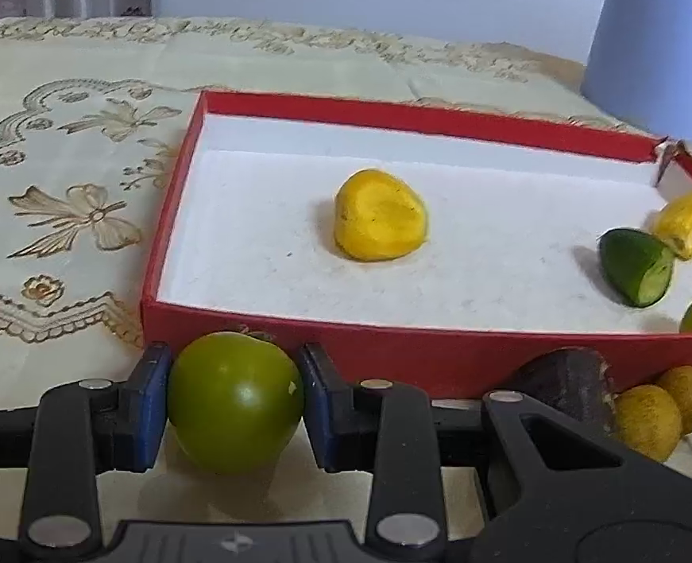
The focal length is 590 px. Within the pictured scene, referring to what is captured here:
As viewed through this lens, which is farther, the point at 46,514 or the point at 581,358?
the point at 581,358

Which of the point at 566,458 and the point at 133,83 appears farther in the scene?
the point at 133,83

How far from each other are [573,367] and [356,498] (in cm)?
7.6

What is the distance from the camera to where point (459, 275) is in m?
0.259

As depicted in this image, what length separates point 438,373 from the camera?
0.610ft

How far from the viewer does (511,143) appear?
13.76 inches

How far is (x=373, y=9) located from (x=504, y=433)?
4.022 ft

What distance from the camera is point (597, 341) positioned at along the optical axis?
0.184m

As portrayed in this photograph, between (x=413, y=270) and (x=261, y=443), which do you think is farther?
(x=413, y=270)

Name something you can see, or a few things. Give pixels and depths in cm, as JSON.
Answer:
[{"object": "green tomato", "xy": [234, 413], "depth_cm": 12.4}, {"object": "red tray", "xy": [400, 361], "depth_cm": 18.1}]

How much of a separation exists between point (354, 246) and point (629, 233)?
0.448 feet

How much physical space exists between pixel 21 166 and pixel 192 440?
23.1 cm

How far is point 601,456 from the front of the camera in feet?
0.278

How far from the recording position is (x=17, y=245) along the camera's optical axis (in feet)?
0.744

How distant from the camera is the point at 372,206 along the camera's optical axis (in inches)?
9.80

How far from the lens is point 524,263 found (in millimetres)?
276

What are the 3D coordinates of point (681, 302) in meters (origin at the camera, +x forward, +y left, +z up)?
(0.271, -0.174, -0.015)

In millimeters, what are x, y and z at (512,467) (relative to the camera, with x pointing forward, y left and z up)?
(80, -24, -27)
